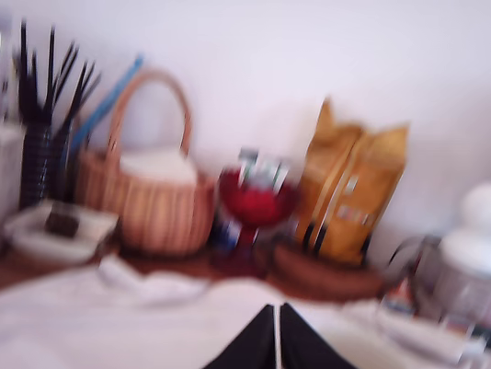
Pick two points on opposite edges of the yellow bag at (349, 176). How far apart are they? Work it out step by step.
Actual span ≈ 20.4 cm
Edges: (324, 255), (365, 130)
Span in pixels = √((365 - 324)² + (255 - 130)²) = 132 px
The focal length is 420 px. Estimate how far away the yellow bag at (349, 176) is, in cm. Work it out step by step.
Depth = focal length × actual span / span in pixels = 420 × 20.4 / 132 = 64.9 cm
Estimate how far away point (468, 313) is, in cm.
54.0
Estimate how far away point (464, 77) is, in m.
0.66
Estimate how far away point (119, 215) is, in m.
0.56
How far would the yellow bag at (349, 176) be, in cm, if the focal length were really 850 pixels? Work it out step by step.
Depth = focal length × actual span / span in pixels = 850 × 20.4 / 132 = 131.4 cm
